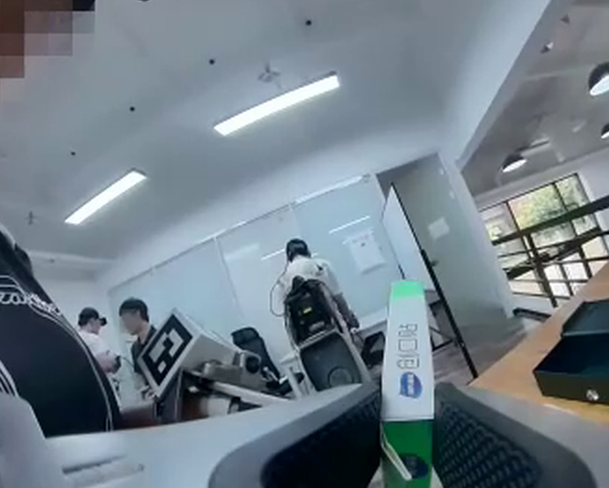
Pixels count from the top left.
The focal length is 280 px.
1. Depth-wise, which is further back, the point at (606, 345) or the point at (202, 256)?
point at (202, 256)
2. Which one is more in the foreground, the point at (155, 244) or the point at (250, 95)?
point at (250, 95)
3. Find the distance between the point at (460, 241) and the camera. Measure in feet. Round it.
10
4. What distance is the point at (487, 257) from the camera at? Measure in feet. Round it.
9
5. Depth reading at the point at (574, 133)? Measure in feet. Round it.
12
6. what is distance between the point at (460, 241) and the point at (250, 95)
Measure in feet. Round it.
10
